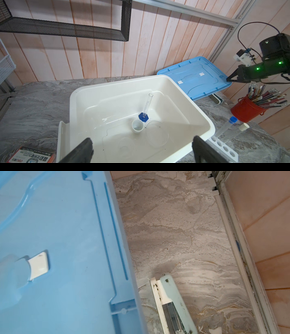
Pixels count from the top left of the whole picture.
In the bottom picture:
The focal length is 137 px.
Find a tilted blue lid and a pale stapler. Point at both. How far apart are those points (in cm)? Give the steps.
Tilted blue lid: at (37, 257), depth ≈ 12.8 cm
Pale stapler: at (173, 308), depth ≈ 21.7 cm
Gap across the image ≈ 15.7 cm
Depth gap = 21.7 - 12.8 = 8.9 cm
Total distance = sqrt(gap across the image^2 + depth gap^2) = sqrt(15.7^2 + 8.9^2) = 18.0 cm
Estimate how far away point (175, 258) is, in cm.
25.4
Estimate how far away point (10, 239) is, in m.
0.146
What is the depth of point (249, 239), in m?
0.298
